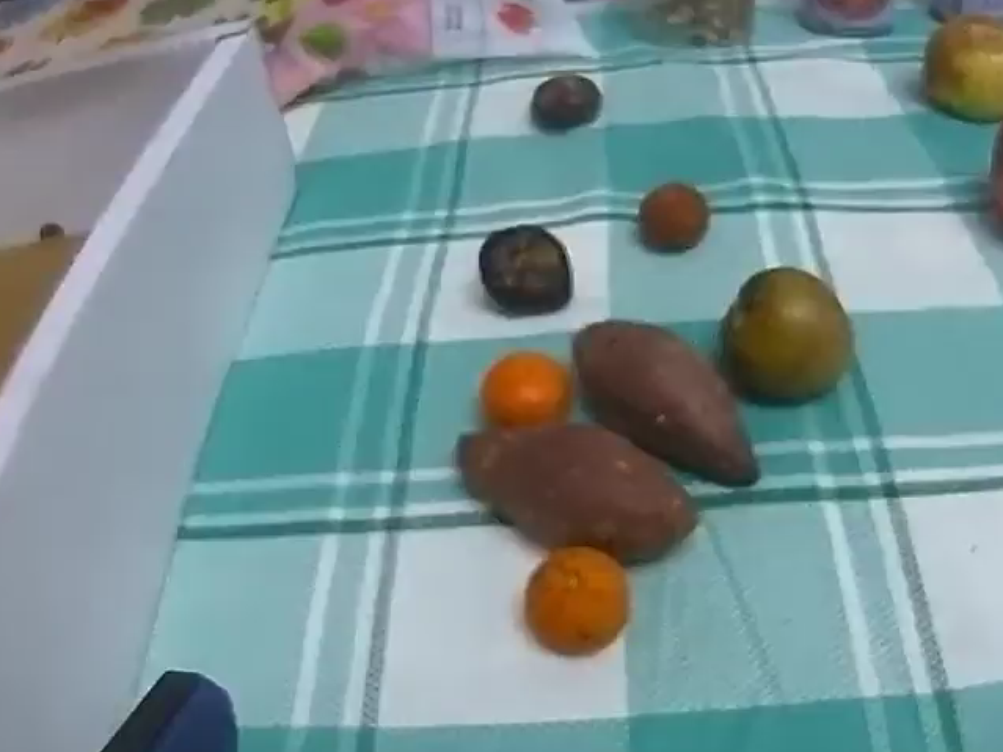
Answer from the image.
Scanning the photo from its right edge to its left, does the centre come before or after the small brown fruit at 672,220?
after
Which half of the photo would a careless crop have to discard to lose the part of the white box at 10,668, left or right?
left
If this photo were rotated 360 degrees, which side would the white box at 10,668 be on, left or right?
left
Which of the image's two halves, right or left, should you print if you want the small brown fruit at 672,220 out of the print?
left
